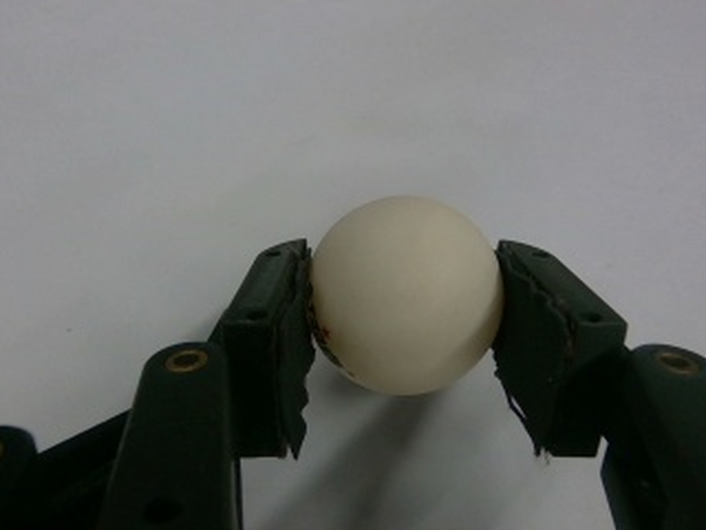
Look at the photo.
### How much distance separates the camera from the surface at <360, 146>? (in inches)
6.2 in.

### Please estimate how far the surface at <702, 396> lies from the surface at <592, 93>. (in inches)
5.7 in.

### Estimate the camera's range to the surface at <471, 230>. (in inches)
3.6 in.

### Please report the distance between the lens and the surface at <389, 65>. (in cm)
17.8 cm.

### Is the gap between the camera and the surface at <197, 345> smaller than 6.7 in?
Yes.

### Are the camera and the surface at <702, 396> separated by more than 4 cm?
Yes.

